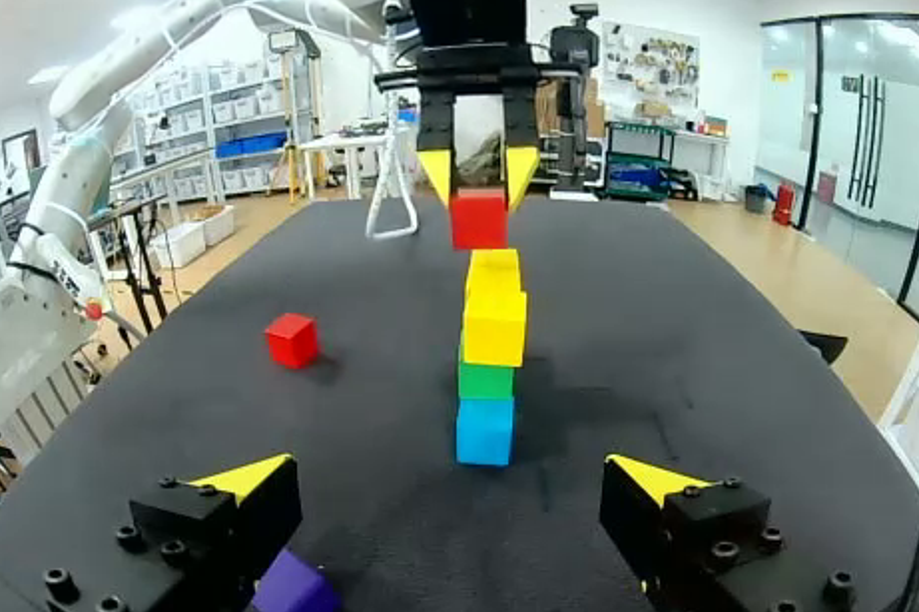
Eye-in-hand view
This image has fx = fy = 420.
Moving your eyes upward from the bottom of the picture, which do you hit first: the purple cube at (x=296, y=597) or the yellow cube at (x=495, y=319)?
(A) the yellow cube
(B) the purple cube
Answer:
(B) the purple cube
Suppose a tracker confused the two and placed the yellow cube at (x=495, y=319) at the purple cube at (x=296, y=597)'s location. In the image, is its error toward the left or right?
(A) right
(B) left
Answer:
(B) left
If you cropped rows off the bottom of the photo one at a time, which of the purple cube at (x=296, y=597) or the yellow cube at (x=495, y=319) would disappear first?
(A) the yellow cube
(B) the purple cube
Answer:
(B) the purple cube
Which direction should the yellow cube at (x=495, y=319) be nudged, left or right, to bring it sideways toward the red cube at (x=290, y=337) in the picture?
(A) right
(B) left
Answer:
(B) left
A puck slides from the purple cube at (x=296, y=597) horizontally toward the left border of the image. Will it go over the image's central vertical line?
(A) yes
(B) no
Answer:
(B) no
